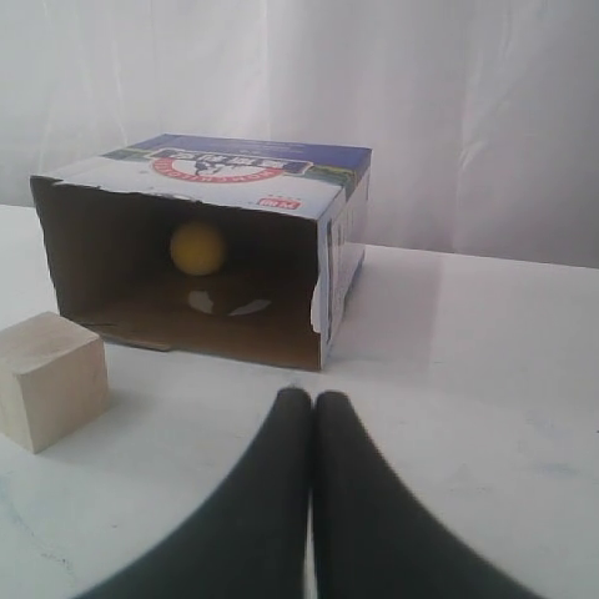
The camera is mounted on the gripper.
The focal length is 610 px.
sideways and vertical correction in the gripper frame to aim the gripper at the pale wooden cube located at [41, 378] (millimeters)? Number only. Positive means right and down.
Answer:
[-170, 129]
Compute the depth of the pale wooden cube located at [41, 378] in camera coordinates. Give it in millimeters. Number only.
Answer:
395
